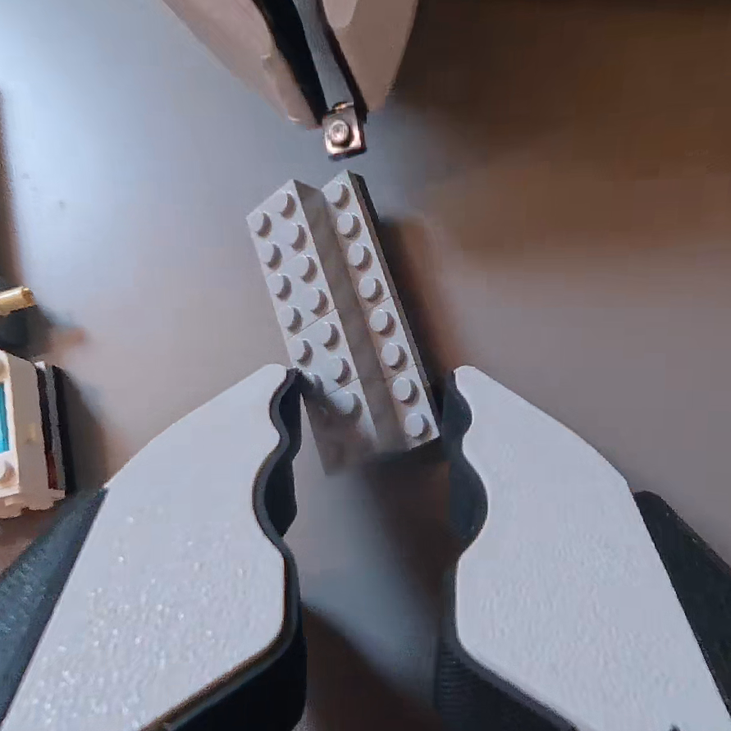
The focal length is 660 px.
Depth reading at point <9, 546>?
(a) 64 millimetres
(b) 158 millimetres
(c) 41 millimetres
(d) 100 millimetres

b

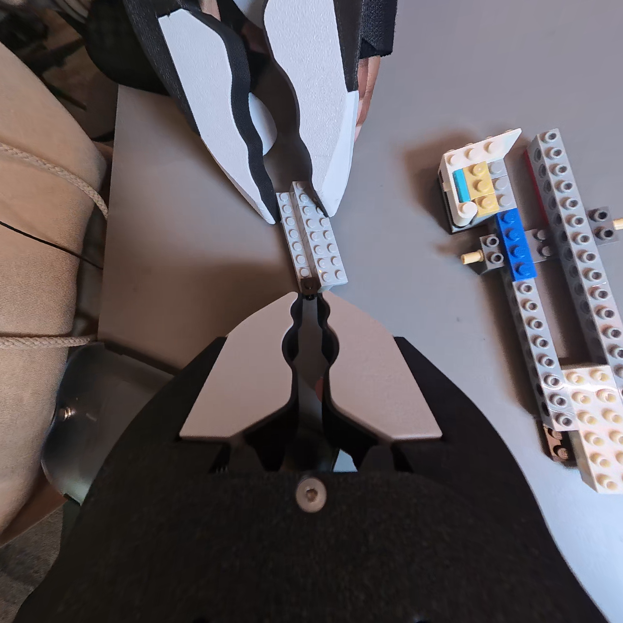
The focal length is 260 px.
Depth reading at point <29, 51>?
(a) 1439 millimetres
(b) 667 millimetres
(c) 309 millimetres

a

